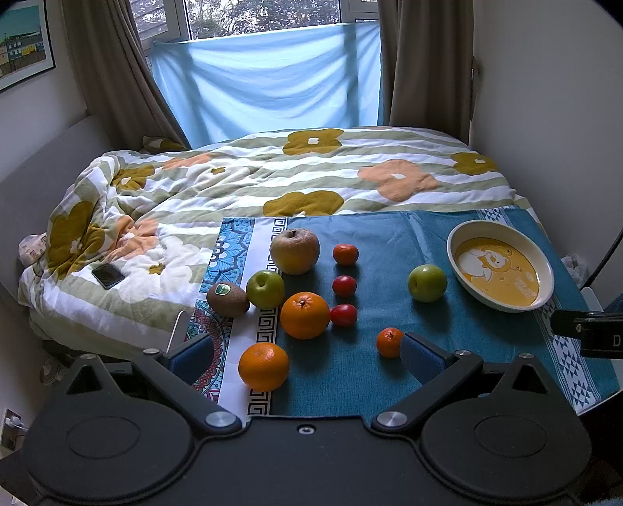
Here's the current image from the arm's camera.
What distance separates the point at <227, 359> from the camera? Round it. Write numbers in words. Fourteen inches.
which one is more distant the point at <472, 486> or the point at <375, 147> The point at <375, 147>.
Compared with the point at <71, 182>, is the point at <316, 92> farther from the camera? Yes.
